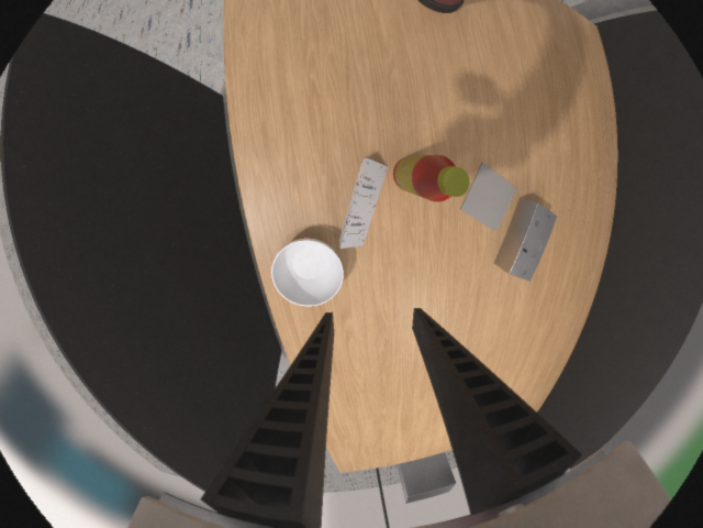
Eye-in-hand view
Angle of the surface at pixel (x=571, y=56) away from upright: 90 degrees
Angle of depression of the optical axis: 67 degrees
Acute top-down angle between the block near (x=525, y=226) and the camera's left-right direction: 74 degrees
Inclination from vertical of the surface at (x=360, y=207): 43 degrees
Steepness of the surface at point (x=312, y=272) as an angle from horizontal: 1 degree
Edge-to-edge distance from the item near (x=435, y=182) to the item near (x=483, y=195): 3.0 inches
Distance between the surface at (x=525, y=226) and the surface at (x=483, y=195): 3.7 inches
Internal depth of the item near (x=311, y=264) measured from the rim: 1.6 inches
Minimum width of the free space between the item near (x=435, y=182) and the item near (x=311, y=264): 5.1 inches
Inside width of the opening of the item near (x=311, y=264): 3.9 inches
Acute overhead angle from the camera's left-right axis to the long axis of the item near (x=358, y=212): 74 degrees
